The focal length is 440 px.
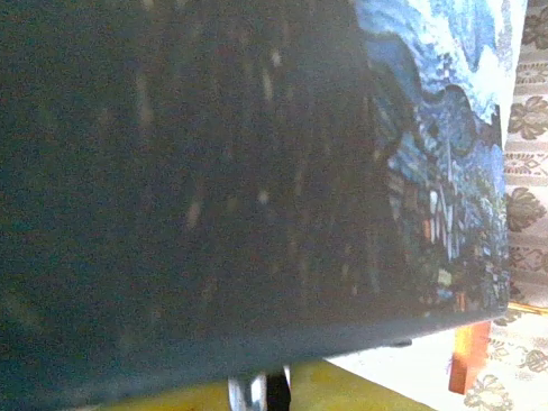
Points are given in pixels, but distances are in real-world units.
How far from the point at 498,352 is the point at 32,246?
0.738 meters

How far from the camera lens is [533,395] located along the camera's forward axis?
61.6 cm

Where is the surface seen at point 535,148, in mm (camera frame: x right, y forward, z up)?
(390, 671, 85)

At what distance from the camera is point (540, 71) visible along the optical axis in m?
0.684

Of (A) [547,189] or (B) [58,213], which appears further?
(A) [547,189]

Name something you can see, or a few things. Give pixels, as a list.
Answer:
- thin silvery shackle (248, 400)

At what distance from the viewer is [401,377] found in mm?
373

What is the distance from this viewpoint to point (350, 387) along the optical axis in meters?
0.075

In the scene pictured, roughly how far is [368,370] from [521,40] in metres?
0.632

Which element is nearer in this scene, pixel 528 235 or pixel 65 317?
pixel 65 317

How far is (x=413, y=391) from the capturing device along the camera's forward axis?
16.12 inches

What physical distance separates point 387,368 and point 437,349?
145 mm

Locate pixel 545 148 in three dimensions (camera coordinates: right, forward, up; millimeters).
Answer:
(401, 663, 84)

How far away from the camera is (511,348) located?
64.1 centimetres

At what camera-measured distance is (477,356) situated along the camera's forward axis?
1.855 feet

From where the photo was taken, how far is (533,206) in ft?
2.160

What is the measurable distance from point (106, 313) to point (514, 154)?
0.755m
